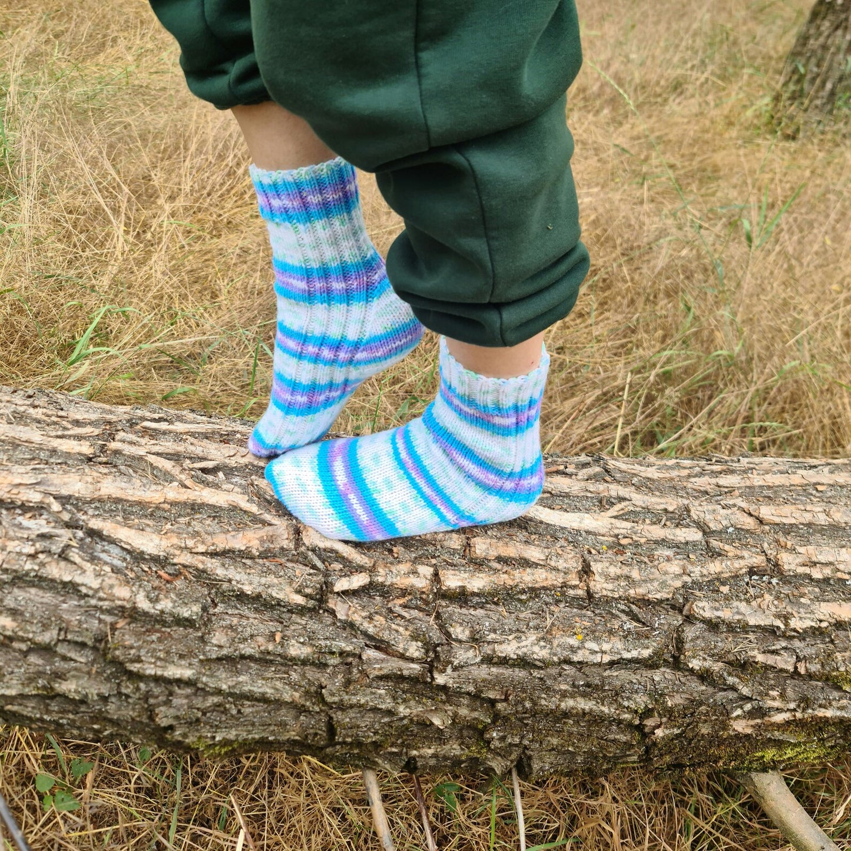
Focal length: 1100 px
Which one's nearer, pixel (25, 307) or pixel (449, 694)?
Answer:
Pixel (449, 694)
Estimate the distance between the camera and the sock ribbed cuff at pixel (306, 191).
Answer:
89.4 cm
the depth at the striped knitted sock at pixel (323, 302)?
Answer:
97.4 cm
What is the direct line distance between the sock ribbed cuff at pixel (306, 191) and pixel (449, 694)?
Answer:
42.9 cm
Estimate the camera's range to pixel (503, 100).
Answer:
73.1 cm
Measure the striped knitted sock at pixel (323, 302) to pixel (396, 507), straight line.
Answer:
19.2 cm
